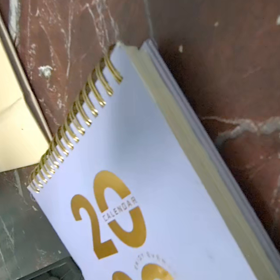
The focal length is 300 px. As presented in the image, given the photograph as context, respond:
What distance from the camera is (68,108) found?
0.565ft

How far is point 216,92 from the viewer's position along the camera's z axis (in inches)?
3.75

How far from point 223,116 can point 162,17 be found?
0.125 ft

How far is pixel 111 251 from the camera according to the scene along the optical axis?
0.160 metres

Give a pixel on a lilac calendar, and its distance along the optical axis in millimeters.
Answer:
(172,242), 114 millimeters

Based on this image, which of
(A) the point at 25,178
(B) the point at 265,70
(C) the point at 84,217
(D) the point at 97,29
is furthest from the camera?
(A) the point at 25,178

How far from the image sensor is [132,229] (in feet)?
0.439

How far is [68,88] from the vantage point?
0.164m

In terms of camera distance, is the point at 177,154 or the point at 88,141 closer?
the point at 177,154

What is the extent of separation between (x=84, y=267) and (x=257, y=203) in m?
0.138

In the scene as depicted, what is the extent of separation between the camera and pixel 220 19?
86 millimetres

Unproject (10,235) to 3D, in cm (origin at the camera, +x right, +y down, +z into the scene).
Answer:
(-14.1, 10.0, 36.3)

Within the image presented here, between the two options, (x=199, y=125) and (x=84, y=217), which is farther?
(x=84, y=217)

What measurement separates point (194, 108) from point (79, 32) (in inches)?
2.66

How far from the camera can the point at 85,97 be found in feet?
0.413

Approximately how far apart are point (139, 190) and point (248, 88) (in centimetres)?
5.7

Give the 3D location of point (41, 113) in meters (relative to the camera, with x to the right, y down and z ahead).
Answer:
(-0.058, -0.015, 0.195)

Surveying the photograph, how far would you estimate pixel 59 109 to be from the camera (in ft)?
0.591
